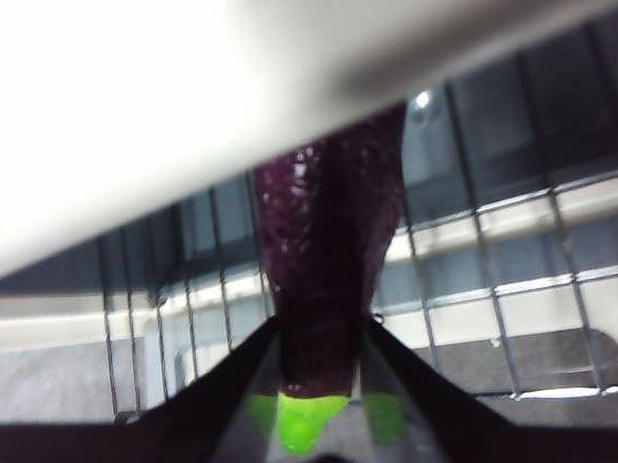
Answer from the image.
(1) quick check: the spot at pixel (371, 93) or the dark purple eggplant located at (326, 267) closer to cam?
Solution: the spot at pixel (371, 93)
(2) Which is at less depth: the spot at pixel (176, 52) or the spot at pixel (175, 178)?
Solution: the spot at pixel (176, 52)
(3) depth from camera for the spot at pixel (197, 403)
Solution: approx. 8.6 cm
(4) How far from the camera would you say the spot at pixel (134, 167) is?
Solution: approx. 9.5 cm
